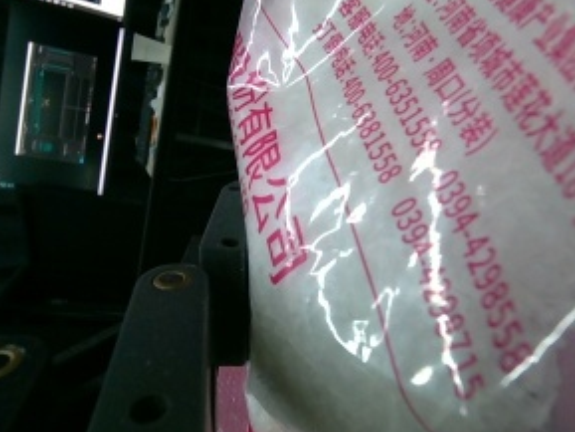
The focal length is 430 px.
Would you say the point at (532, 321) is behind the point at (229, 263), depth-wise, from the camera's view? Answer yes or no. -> No
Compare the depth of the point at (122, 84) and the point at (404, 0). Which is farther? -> The point at (122, 84)
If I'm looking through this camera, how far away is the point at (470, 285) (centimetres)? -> ~6.2cm
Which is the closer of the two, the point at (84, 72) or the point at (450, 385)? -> The point at (450, 385)
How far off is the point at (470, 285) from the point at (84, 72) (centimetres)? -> ~178.4cm
